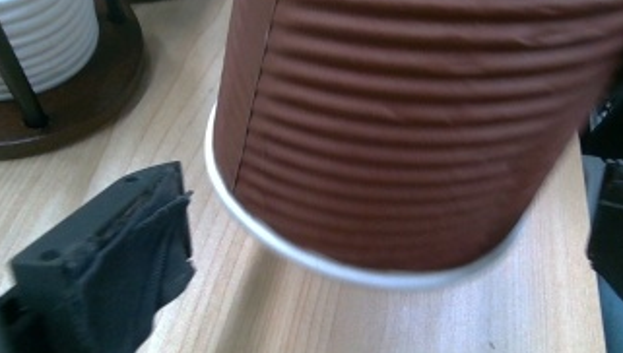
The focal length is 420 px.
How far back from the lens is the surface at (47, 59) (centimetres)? ~16.9 cm
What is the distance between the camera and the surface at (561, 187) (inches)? ~9.4 in
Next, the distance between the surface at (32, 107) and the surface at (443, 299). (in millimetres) ~184 mm
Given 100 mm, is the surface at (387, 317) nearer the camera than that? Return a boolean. False
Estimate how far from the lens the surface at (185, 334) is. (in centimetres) ~16.0 cm
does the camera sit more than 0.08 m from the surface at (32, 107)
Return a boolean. True
